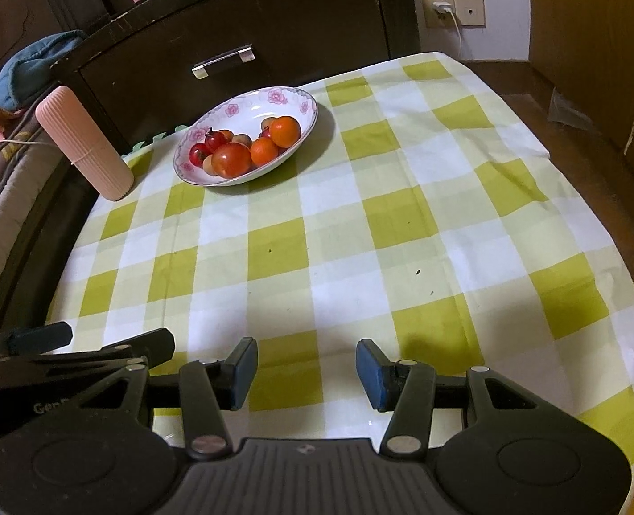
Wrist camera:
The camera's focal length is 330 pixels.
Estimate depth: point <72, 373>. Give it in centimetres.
9.9 cm
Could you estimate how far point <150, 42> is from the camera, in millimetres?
359 mm
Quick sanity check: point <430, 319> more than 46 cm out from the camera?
no
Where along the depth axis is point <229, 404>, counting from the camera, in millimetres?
91 mm
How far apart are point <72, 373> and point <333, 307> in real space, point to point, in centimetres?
18.8 cm
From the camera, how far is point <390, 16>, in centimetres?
35.8 cm
